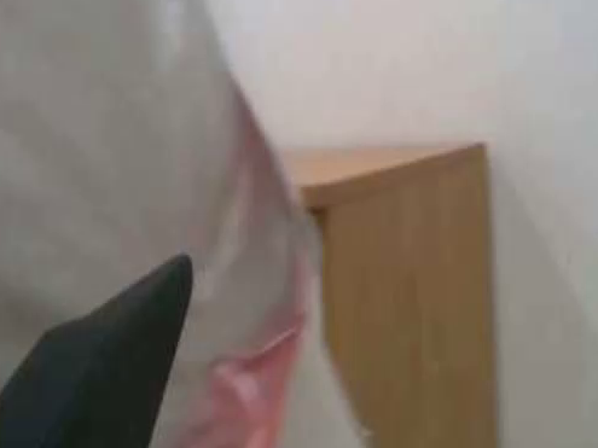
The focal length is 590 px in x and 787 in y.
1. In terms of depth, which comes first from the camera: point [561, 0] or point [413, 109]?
point [561, 0]
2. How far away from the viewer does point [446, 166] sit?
59.4 cm
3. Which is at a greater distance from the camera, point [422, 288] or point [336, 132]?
point [336, 132]
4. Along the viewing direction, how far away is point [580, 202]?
62.3 cm
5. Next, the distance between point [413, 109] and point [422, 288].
25.0 cm
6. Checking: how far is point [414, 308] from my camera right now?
54.2 cm
